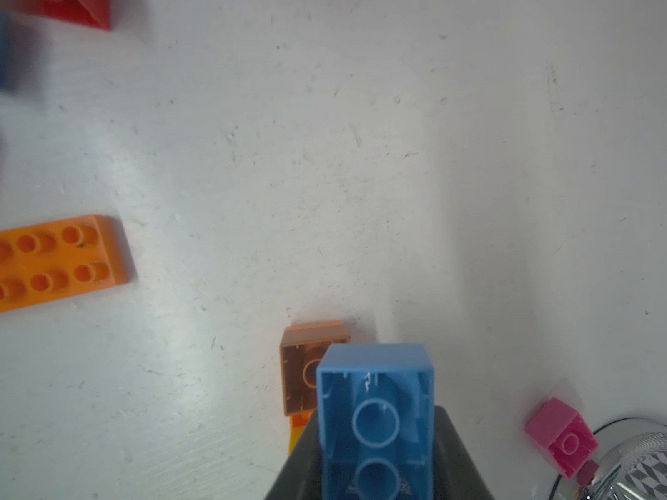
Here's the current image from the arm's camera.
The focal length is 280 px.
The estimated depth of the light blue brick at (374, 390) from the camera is 7.4 cm.
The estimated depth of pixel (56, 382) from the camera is 14.8 cm.
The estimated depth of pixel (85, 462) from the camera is 14.9 cm.
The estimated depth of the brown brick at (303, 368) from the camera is 13.8 cm.
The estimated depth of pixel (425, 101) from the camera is 17.3 cm.
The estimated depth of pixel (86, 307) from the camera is 14.9 cm.
